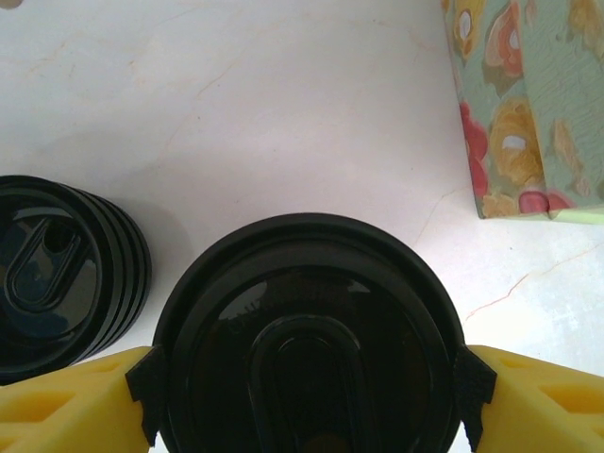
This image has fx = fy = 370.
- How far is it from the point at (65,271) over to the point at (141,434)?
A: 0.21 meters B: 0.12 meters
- B: 0.12 meters
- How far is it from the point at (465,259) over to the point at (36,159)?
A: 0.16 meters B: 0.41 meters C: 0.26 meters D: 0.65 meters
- C: 0.26 meters
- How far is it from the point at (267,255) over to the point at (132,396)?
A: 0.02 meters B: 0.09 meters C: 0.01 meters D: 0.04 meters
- D: 0.04 meters
